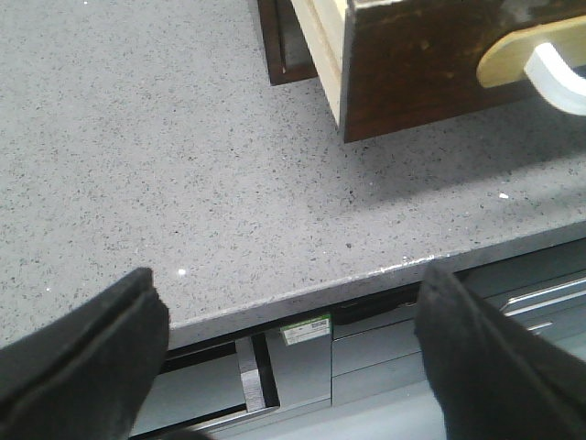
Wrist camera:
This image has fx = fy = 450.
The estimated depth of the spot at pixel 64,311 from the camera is 29 cm.
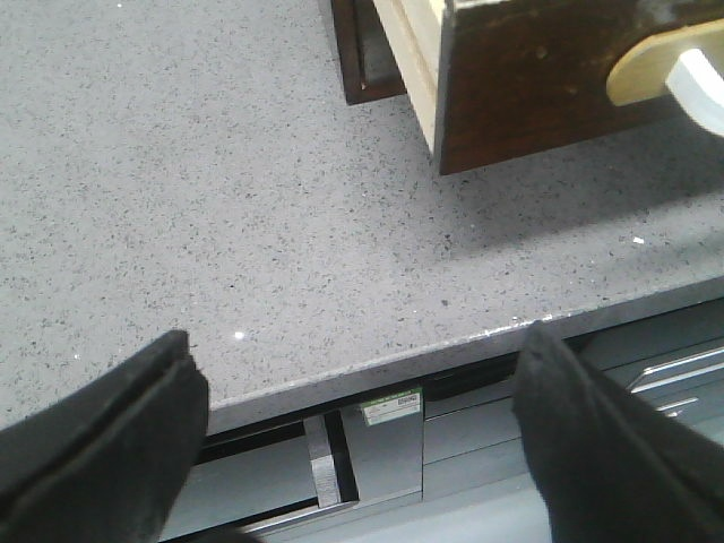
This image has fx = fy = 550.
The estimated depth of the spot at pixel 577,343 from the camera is 34 cm.
